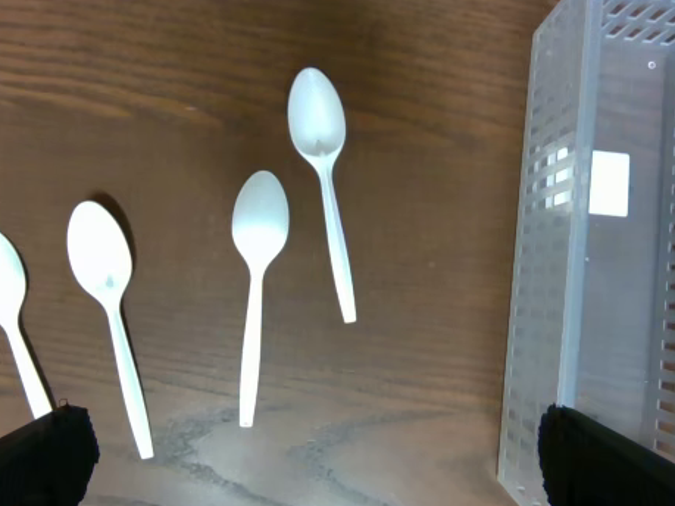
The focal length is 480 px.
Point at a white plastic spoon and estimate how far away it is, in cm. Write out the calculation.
Location: (99, 255)
Edge pixels: (84, 201), (151, 436)
Size in the image = √((151 − 84)² + (436 − 201)²) = 244 px
True size ≈ 15.8 cm
Distance = focal length × true size / size in the image = 480 × 15.8 / 244 = 31.1 cm
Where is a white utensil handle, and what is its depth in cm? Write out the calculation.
Location: (133, 390)
Edge pixels: (115, 309), (146, 458)
Size in the image = √((146 − 115)² + (458 − 309)²) = 152 px
True size ≈ 9.9 cm
Distance = focal length × true size / size in the image = 480 × 9.9 / 152 = 31.3 cm
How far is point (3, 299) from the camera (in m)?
0.30
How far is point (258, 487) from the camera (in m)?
0.31
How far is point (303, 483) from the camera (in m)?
0.32
